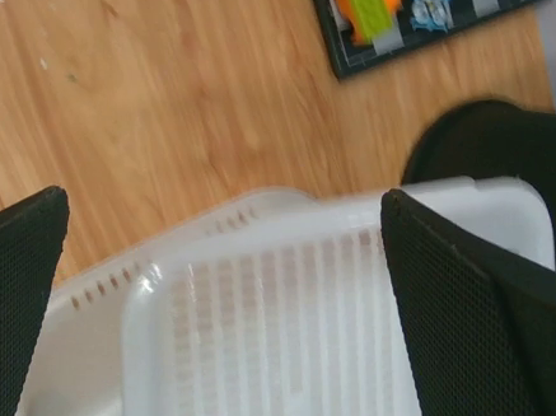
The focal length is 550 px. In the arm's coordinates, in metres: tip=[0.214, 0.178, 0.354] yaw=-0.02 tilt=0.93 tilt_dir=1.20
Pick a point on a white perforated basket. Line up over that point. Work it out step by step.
White perforated basket: at (266, 353)
Spot straight below the gripper: (68, 144)
Gap right in the image ≈ 0.113 m
Gap up in the image ≈ -0.140 m
Image right, in the arm's axes = (cos(yaw), sin(yaw)) = (cos(-0.02), sin(-0.02)) = (1.000, -0.020)
Image up, in the arm's axes = (-sin(yaw), cos(yaw)) = (0.020, 1.000)
Move = gap right · image right + gap up · image up = 0.113 · (1.000, -0.020) + (-0.140) · (0.020, 1.000) = (0.110, -0.142) m
New position = tip + move = (0.214, 0.178) + (0.110, -0.142) = (0.324, 0.036) m
Length of the move = √(0.110² + (-0.142)²) = 0.180 m
Lined up already (within 0.02 m)? 0.180 ≥ 0.02, so no
